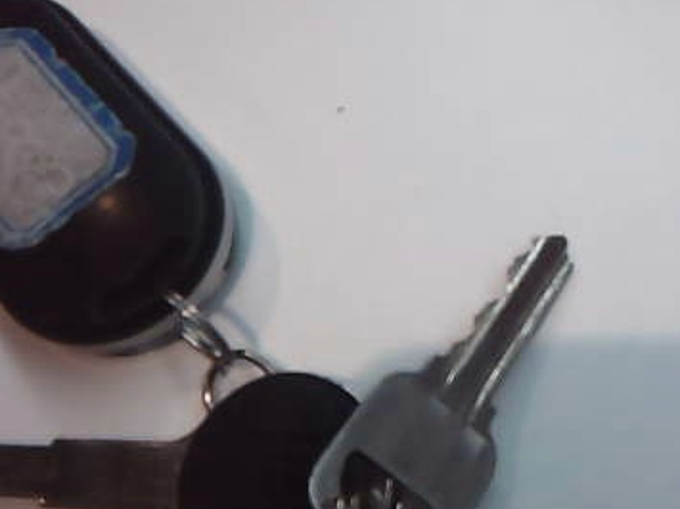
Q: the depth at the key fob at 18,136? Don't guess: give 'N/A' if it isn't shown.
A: Approx. 14 cm.
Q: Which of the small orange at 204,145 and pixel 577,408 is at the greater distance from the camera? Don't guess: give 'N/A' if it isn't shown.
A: N/A
